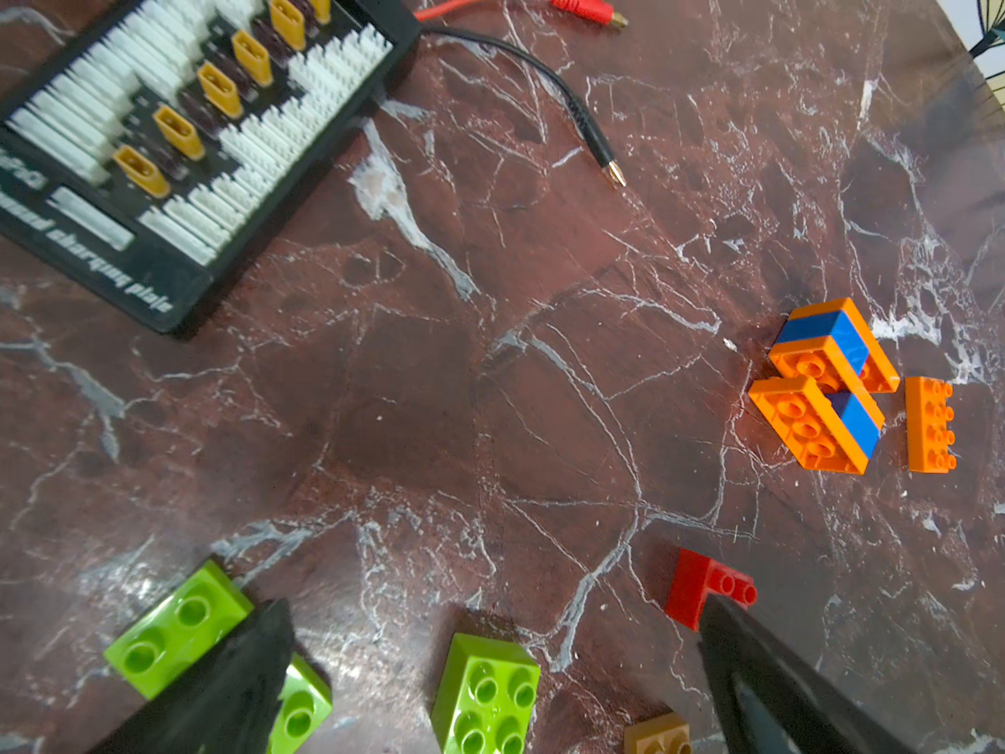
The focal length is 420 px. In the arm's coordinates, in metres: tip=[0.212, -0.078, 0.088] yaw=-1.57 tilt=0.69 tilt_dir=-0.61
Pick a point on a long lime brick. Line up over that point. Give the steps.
Long lime brick: at (179, 626)
Spot straight below the gripper: (408, 528)
Error right in the picture ≈ -0.071 m
Error up in the picture ≈ -0.017 m
Picture right, in the arm's axes = (cos(yaw), sin(yaw)) = (cos(-1.57), sin(-1.57)) = (0.001, -1.000)
Picture up, in the arm's axes = (-sin(yaw), cos(yaw)) = (1.000, 0.001)
Move = error right × picture right + error up × picture up = -0.071 × (0.001, -1.000) + (-0.017) × (1.000, 0.001) = (-0.017, 0.071) m
Goal = tip + move = (0.212, -0.078) + (-0.017, 0.071) = (0.195, -0.007) m
Distance to move = √((-0.017)² + 0.071²) = 0.073 m
Lined up to begin with (within 0.02 m)? 0.073 ≥ 0.02, so no
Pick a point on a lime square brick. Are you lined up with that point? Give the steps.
Lime square brick: at (487, 692)
Spot straight below the gripper: (408, 528)
Error right in the picture ≈ 0.025 m
Error up in the picture ≈ -0.052 m
Picture right, in the arm's axes = (cos(yaw), sin(yaw)) = (cos(-1.57), sin(-1.57)) = (0.001, -1.000)
Picture up, in the arm's axes = (-sin(yaw), cos(yaw)) = (1.000, 0.001)
Move = error right × picture right + error up × picture up = 0.025 × (0.001, -1.000) + (-0.052) × (1.000, 0.001) = (-0.052, -0.025) m
Goal = tip + move = (0.212, -0.078) + (-0.052, -0.025) = (0.160, -0.103) m
Distance to move = √((-0.052)² + (-0.025)²) = 0.058 m
Lined up (within 0.02 m)? 0.058 ≥ 0.02, so no
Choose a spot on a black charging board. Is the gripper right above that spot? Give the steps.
Black charging board: at (154, 149)
Spot straight below the gripper: (408, 528)
Error right in the picture ≈ -0.082 m
Error up in the picture ≈ 0.118 m
Picture right, in the arm's axes = (cos(yaw), sin(yaw)) = (cos(-1.57), sin(-1.57)) = (0.001, -1.000)
Picture up, in the arm's axes = (-sin(yaw), cos(yaw)) = (1.000, 0.001)
Move = error right × picture right + error up × picture up = -0.082 × (0.001, -1.000) + 0.118 × (1.000, 0.001) = (0.118, 0.082) m
Goal = tip + move = (0.212, -0.078) + (0.118, 0.082) = (0.330, 0.004) m
Distance to move = √(0.118² + 0.082²) = 0.144 m
Lined up (within 0.02 m)? 0.144 ≥ 0.02, so no
